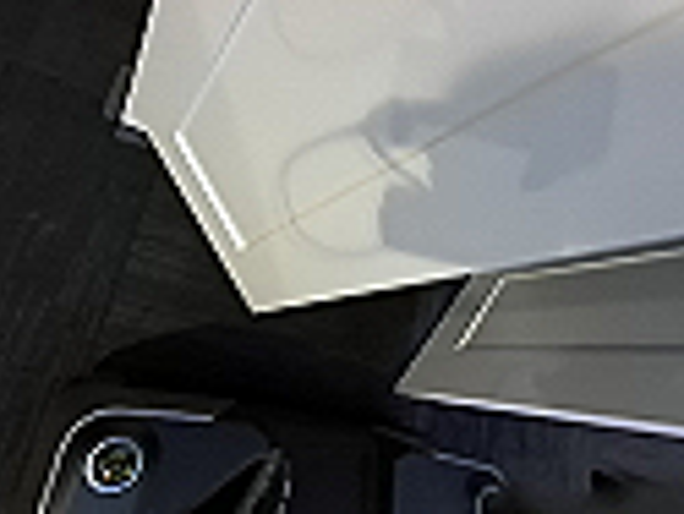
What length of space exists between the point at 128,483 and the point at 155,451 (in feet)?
0.14

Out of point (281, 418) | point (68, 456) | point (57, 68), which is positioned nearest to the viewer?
point (68, 456)

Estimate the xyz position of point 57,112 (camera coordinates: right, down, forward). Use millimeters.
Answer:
(-457, -233, 794)

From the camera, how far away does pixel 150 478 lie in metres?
0.53

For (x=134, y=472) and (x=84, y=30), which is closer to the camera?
(x=134, y=472)

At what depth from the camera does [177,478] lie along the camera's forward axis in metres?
0.54

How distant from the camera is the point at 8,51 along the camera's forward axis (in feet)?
2.54

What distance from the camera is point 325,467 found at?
0.68 m

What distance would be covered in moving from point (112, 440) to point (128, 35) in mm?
703

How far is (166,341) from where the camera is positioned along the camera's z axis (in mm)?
818

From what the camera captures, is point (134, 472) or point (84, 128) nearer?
point (134, 472)

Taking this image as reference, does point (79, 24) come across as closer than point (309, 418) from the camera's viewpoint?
No

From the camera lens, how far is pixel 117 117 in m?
0.84

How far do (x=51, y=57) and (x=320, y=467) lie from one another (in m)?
0.77

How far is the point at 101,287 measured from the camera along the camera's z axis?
784mm

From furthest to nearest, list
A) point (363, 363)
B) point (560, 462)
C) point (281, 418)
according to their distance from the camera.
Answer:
point (560, 462) → point (363, 363) → point (281, 418)

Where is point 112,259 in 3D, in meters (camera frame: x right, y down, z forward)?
(-0.373, 0.005, 0.798)

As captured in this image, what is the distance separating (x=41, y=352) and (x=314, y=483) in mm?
450

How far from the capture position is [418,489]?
0.69m

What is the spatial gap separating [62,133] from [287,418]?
57.5 cm

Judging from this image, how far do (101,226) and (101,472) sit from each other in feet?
1.41

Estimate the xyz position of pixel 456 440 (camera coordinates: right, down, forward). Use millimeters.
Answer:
(259, 412, 1088)

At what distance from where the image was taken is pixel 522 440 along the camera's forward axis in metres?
1.19
